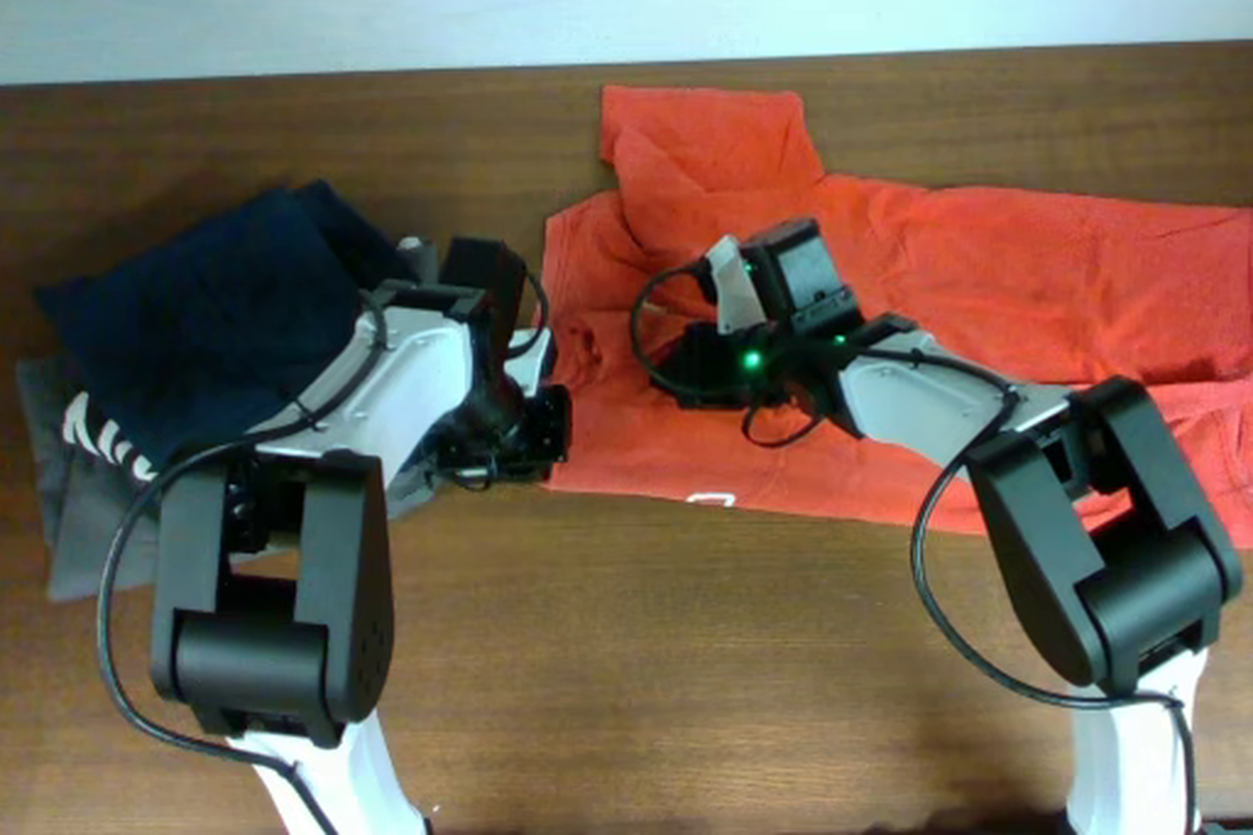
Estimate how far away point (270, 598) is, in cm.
51.1
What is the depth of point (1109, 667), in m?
0.521
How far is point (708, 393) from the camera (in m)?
0.847
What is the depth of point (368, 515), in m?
0.500
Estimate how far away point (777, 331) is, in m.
0.830
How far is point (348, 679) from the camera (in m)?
0.494
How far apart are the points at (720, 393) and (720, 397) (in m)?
0.004
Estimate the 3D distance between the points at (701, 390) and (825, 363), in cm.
14.8
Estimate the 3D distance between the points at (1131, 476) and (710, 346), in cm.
36.6
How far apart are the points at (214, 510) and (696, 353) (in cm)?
41.2
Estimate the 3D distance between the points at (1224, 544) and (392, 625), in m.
0.402
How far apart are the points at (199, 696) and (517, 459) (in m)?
0.358
